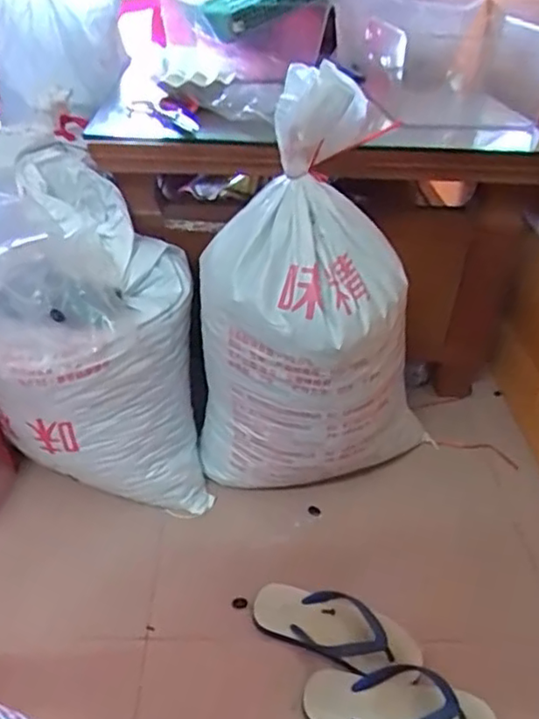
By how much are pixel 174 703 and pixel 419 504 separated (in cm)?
50.5

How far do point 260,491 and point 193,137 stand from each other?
57.4cm

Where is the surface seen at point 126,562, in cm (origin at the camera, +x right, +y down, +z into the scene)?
(-24.4, 34.7, 108.2)

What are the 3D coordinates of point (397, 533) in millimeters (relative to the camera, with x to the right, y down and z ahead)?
(212, 287, 1049)

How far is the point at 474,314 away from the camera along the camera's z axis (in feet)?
3.834

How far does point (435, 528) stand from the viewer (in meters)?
1.049

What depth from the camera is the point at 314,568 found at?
3.367 feet

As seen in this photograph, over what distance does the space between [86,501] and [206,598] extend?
262 mm

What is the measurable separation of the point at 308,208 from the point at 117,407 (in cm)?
39.8

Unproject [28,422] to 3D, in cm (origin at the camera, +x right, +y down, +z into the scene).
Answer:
(-35.5, 9.2, 93.7)

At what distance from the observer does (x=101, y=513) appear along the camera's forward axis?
109.2 cm

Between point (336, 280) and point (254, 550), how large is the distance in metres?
0.475

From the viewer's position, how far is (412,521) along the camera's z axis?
106.2 cm

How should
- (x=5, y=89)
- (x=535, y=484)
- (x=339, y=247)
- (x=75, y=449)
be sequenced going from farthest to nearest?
1. (x=5, y=89)
2. (x=535, y=484)
3. (x=75, y=449)
4. (x=339, y=247)

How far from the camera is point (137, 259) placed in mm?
987

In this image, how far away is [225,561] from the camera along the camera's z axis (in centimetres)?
104.9

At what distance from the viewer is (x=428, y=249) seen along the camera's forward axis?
3.565 feet

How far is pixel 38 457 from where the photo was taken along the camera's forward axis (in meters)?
1.011

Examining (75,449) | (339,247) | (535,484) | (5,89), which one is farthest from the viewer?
(5,89)

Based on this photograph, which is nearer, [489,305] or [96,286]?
[96,286]

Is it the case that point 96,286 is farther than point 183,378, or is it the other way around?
point 183,378

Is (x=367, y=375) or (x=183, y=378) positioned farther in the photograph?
(x=183, y=378)

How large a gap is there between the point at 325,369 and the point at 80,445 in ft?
1.265
